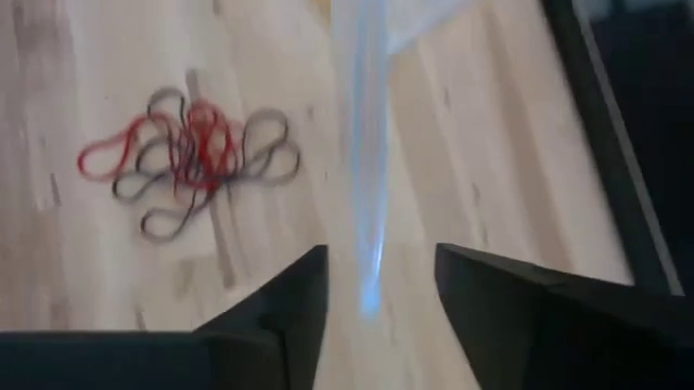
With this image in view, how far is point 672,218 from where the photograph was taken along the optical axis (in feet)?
1.30

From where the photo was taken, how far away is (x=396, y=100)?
327 mm

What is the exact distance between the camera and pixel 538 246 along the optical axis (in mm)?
318

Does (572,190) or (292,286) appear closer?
(292,286)

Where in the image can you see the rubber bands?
[195,152]

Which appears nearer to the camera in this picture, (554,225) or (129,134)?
(129,134)

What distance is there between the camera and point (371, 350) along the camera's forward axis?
290 mm

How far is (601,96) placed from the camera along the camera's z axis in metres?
0.33

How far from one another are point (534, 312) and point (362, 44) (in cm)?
31.6

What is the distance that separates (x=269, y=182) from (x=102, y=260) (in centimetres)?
14.7

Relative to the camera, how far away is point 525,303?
67mm

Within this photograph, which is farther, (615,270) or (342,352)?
(615,270)

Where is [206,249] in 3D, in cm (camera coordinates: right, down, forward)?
(-11.8, 4.4, 29.0)

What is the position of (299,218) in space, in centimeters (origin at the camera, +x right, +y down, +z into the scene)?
(-4.2, 1.8, 30.2)

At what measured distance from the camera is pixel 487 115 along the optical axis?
334mm

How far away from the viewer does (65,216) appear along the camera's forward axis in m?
0.28

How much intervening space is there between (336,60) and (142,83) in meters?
0.17

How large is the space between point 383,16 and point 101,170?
0.948ft
